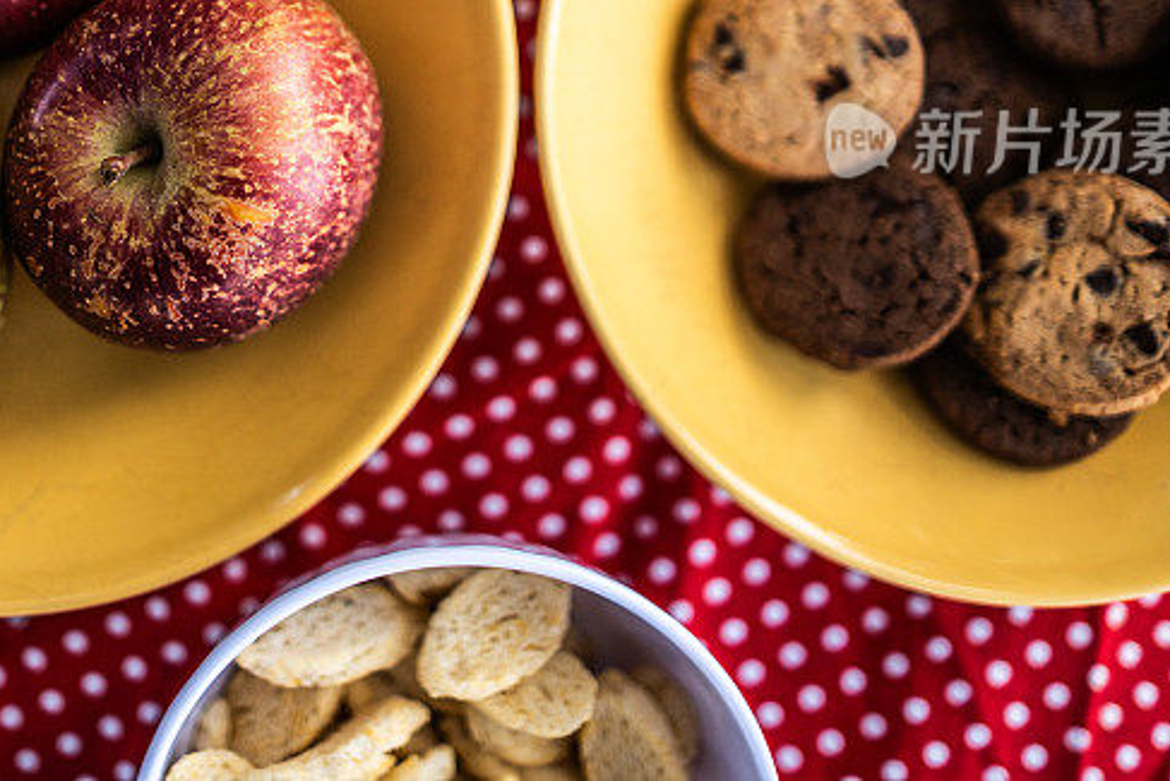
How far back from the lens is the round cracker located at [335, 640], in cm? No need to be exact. Roughly 37 cm from the viewpoint.
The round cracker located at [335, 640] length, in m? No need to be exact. Estimated 0.04 m.
